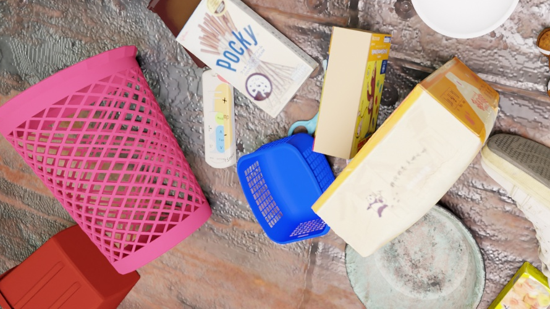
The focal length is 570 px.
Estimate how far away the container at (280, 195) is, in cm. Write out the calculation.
Endpoints: (271, 141), (311, 238)
Real span ≈ 12.1 cm
Apparent span = √((311 − 271)² + (238 − 141)²) = 105 px
Distance from the camera = focal length × real span / apparent span = 570 × 12.1 / 105 = 65.7 cm
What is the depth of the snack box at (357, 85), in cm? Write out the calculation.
Endpoints: (361, 29), (339, 158)
Real span ≈ 13.7 cm
Apparent span = √((361 − 339)² + (158 − 29)²) = 131 px
Distance from the camera = focal length × real span / apparent span = 570 × 13.7 / 131 = 59.6 cm
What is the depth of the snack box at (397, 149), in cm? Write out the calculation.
Endpoints: (482, 79), (342, 239)
Real span ≈ 19.8 cm
Apparent span = √((482 − 342)² + (239 − 79)²) = 213 px
Distance from the camera = focal length × real span / apparent span = 570 × 19.8 / 213 = 53.0 cm
